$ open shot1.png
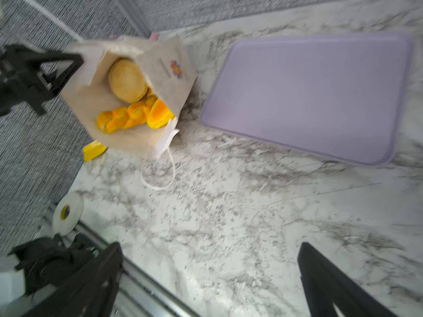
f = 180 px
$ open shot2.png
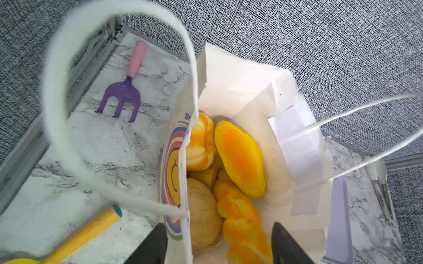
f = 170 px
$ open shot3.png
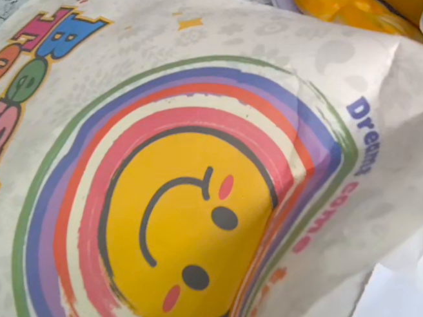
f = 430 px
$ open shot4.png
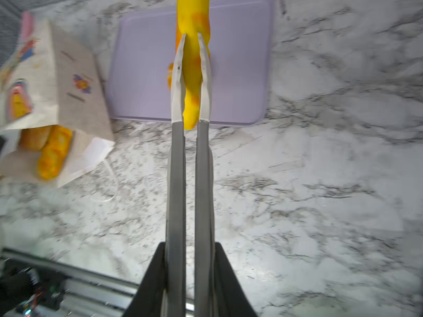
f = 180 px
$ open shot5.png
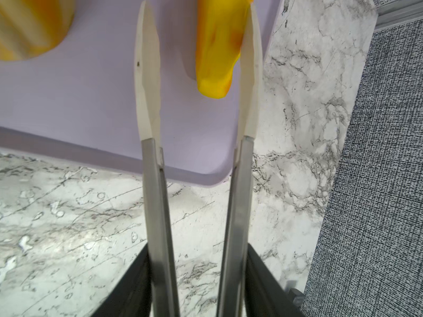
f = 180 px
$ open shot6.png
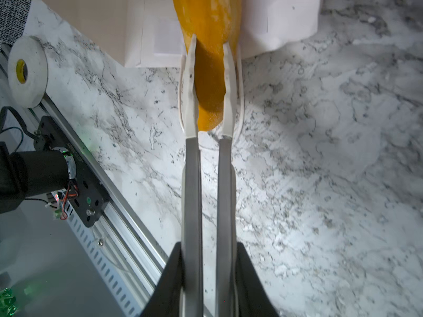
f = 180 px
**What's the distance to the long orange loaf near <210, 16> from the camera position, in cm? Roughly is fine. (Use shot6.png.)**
12 centimetres.

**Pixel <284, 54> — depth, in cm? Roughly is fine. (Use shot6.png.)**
16 centimetres.

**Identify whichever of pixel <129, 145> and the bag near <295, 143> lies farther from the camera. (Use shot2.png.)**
Pixel <129, 145>.

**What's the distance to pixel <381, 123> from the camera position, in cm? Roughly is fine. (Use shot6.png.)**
14 centimetres.

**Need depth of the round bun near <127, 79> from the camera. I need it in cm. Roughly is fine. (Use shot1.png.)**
38 centimetres.

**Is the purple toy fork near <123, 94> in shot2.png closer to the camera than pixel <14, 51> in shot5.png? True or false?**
False.

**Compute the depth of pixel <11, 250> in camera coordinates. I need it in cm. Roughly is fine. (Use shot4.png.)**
42 centimetres.

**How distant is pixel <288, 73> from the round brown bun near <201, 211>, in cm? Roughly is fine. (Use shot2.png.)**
22 centimetres.

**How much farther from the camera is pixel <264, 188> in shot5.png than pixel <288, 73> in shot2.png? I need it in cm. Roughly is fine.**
7 centimetres.

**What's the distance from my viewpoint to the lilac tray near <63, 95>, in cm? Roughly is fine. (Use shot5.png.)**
11 centimetres.

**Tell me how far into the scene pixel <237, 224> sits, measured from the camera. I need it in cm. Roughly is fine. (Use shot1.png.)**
35 centimetres.

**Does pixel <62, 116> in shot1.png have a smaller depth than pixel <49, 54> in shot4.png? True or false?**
False.

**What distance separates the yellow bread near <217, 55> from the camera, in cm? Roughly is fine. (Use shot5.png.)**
13 centimetres.

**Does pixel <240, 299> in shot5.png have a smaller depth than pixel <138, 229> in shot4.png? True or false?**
True.

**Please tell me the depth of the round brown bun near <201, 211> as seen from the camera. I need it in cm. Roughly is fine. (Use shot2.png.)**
26 centimetres.

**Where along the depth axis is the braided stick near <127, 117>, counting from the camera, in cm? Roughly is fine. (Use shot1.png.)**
40 centimetres.

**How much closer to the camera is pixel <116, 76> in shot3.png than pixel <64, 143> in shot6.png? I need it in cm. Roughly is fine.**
13 centimetres.

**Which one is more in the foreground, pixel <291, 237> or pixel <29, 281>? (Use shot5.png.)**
Pixel <29, 281>.

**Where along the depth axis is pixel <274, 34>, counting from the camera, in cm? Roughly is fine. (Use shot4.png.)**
37 centimetres.

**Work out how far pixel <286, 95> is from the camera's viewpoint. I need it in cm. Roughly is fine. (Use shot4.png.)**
36 centimetres.

